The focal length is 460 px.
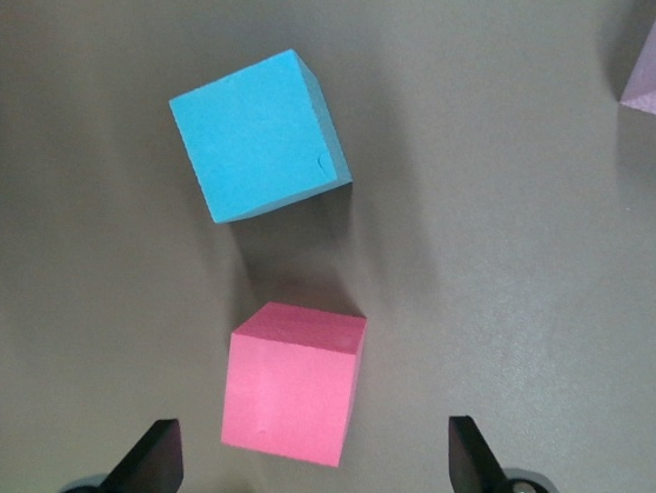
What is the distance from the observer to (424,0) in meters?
0.236

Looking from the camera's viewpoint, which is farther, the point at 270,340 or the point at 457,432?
the point at 270,340

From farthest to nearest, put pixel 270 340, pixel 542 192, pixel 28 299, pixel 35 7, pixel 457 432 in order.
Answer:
pixel 28 299
pixel 35 7
pixel 542 192
pixel 270 340
pixel 457 432

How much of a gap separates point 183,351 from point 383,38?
0.711 feet

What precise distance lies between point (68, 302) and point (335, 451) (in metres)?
0.197

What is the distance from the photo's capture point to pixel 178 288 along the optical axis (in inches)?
11.03

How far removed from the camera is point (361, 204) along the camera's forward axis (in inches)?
10.04

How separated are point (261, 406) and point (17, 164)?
0.708ft

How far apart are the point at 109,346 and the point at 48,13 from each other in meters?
0.201

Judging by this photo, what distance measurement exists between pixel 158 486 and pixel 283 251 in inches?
6.02

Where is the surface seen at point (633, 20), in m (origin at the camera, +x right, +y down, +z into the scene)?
(0.152, -0.112, 0.221)

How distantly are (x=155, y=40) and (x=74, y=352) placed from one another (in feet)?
0.657

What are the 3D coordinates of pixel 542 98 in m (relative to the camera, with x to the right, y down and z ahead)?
(0.111, -0.077, 0.232)

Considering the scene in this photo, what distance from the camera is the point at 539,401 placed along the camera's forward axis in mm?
253

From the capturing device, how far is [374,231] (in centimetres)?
25.6

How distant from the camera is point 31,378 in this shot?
12.07 inches

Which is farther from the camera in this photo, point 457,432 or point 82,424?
point 82,424

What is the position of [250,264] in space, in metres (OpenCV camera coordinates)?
(-0.045, 0.010, 0.270)

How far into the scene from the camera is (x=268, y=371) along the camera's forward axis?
0.213 m

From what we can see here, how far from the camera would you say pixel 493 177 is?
0.792 ft

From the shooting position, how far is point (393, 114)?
24.6cm

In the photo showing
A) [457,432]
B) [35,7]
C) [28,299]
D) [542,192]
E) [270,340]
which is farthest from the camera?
[28,299]

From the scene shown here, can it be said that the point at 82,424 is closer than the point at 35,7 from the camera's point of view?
No
